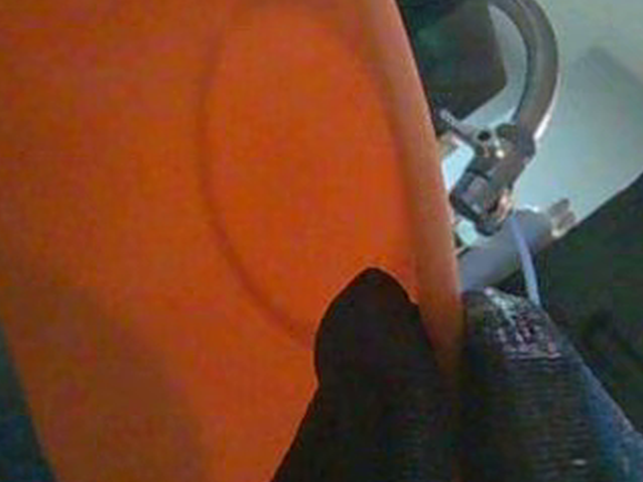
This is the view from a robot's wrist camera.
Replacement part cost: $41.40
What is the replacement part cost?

$41.40

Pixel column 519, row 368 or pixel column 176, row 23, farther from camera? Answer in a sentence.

My answer is pixel column 176, row 23.

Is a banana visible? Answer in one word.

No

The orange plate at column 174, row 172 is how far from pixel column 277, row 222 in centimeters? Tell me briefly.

About 3.2 cm apart.

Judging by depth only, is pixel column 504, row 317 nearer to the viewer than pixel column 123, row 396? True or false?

true

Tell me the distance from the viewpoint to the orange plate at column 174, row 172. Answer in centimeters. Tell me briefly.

18.8 cm.

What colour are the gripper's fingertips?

Black or very dark

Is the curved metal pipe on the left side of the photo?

No, the curved metal pipe is on the right side, near the top.

